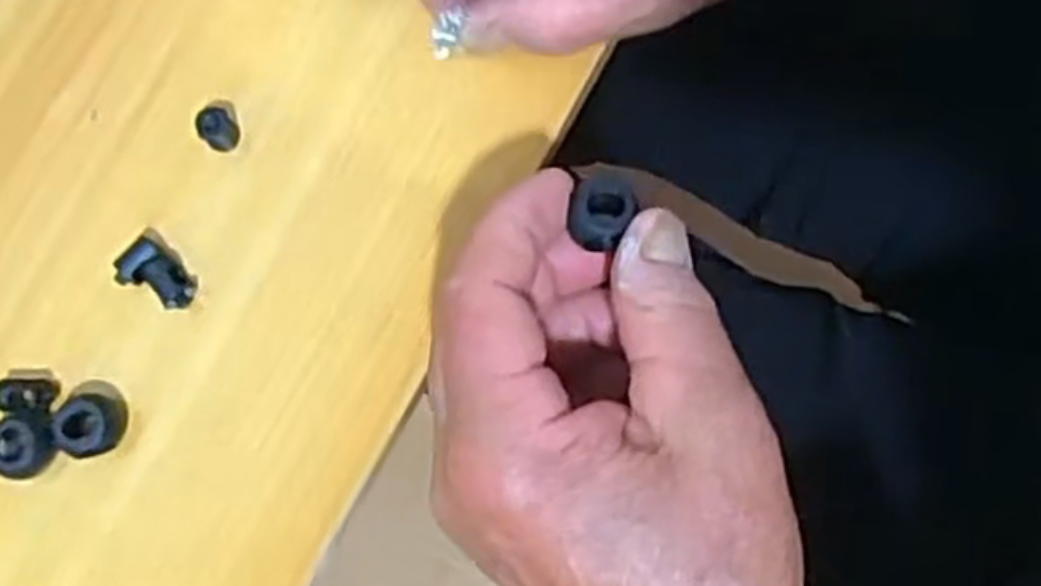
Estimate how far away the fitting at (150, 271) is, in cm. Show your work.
Edge pixels: (126, 247), (189, 308)
Physical span ≈ 2.5 cm
Span in the image = √((189 - 126)² + (308 - 247)²) = 88 px
Focal length ≈ 1100 px
Distance from the camera = focal length × physical span / span in the image = 1100 × 2.5 / 88 = 31.2 cm
